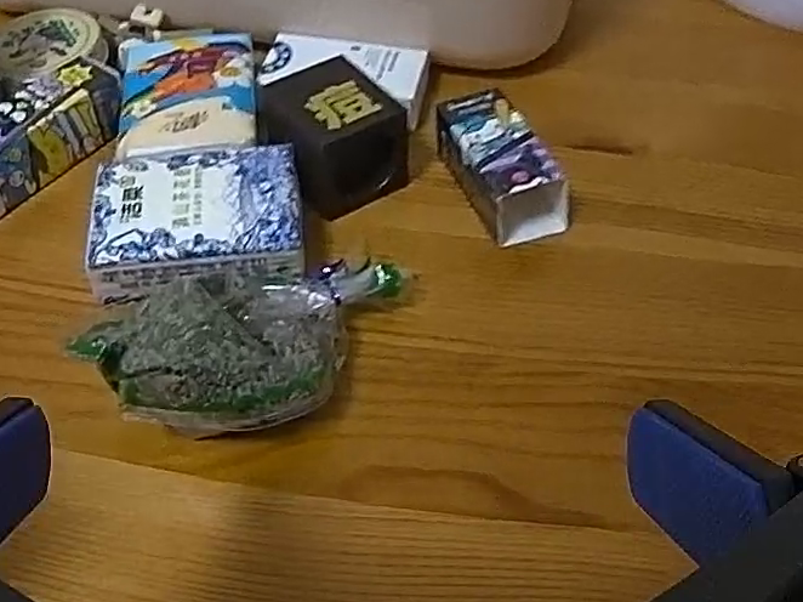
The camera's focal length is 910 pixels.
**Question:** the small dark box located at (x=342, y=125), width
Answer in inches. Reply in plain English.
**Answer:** Around 1.5 inches across.

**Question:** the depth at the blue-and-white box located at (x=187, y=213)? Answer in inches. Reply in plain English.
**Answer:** Maybe 10.5 inches.

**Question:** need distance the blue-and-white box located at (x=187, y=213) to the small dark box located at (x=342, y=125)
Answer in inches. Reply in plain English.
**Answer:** I'd say 2.2 inches.

